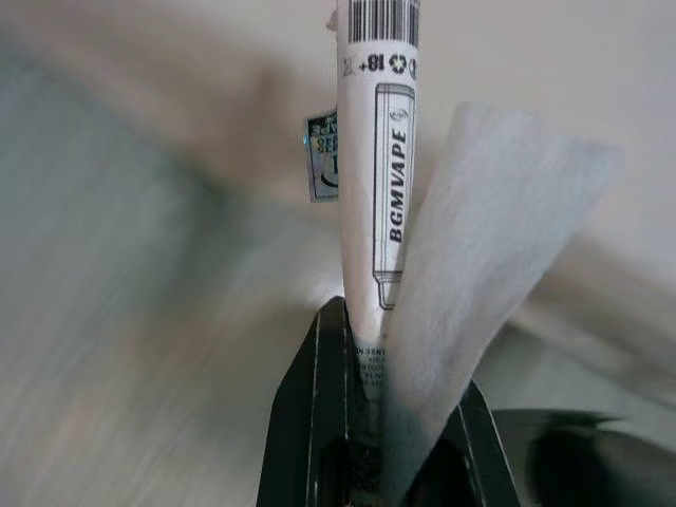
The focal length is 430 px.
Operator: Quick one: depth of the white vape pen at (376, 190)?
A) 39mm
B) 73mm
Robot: B
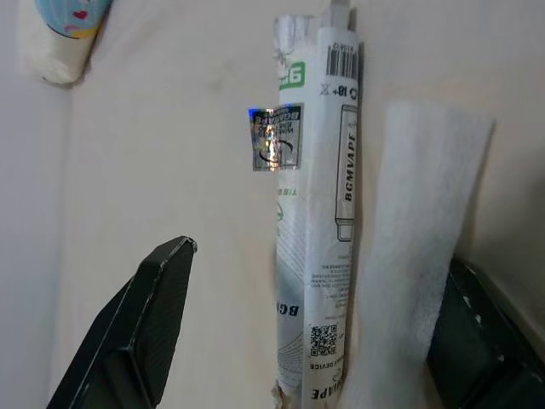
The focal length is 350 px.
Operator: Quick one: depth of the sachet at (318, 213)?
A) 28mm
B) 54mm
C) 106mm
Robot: C
